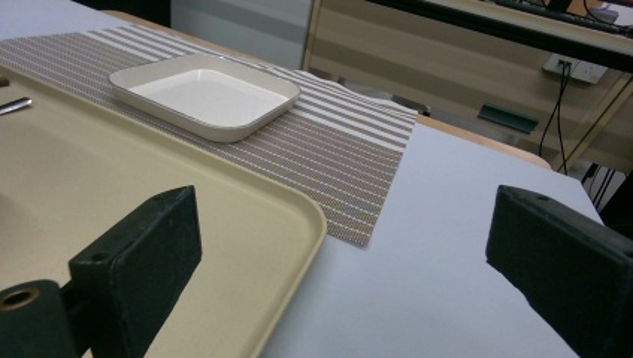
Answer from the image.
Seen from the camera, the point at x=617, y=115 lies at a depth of 115 centimetres.
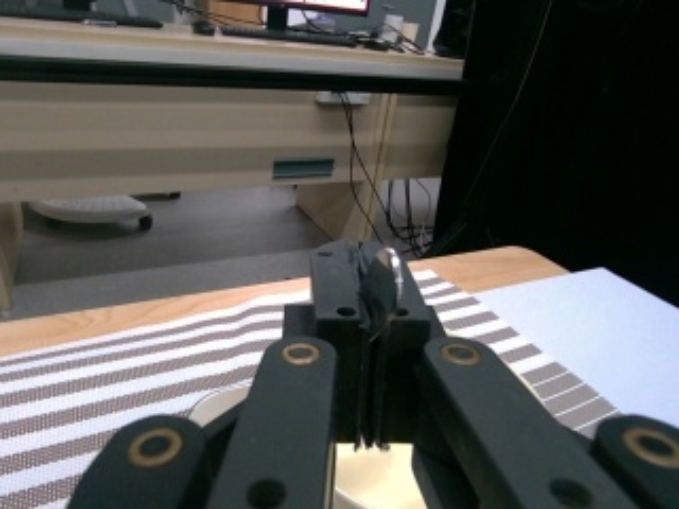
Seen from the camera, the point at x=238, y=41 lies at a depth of 118 centimetres.
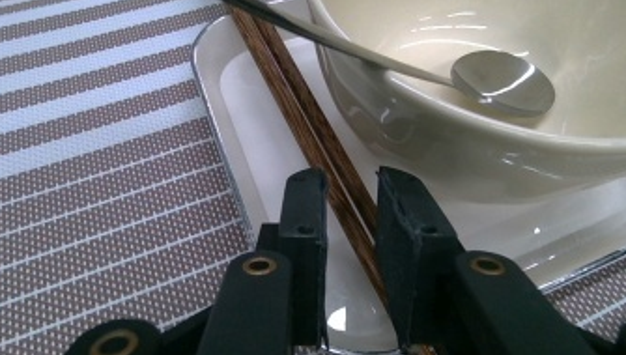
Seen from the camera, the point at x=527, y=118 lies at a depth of 16 centimetres.
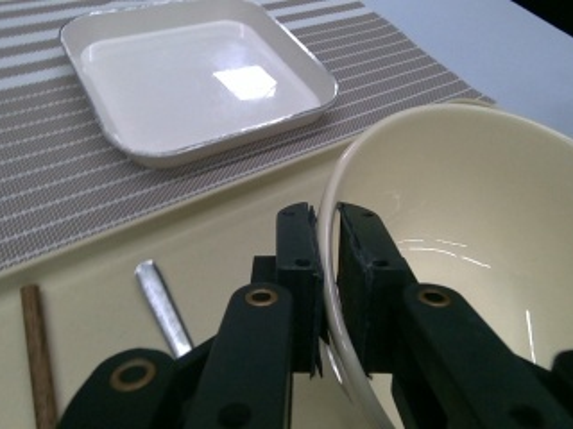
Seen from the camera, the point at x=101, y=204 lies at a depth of 20 centimetres.
